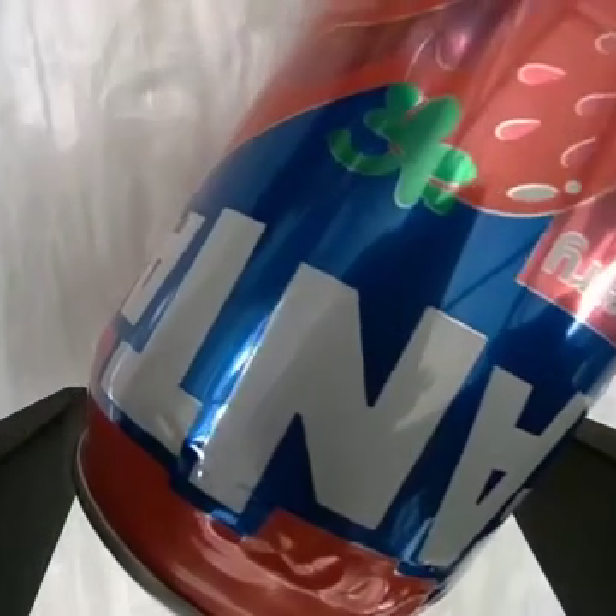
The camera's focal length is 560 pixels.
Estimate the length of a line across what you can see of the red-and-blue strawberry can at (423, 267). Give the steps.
Actual span ≈ 5.9 cm
Endpoints: (240, 131), (598, 398)
Span in the image = √((598 - 240)² + (398 - 131)²) = 447 px
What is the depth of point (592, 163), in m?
0.064
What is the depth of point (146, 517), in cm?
7.2
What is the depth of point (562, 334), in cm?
6.5
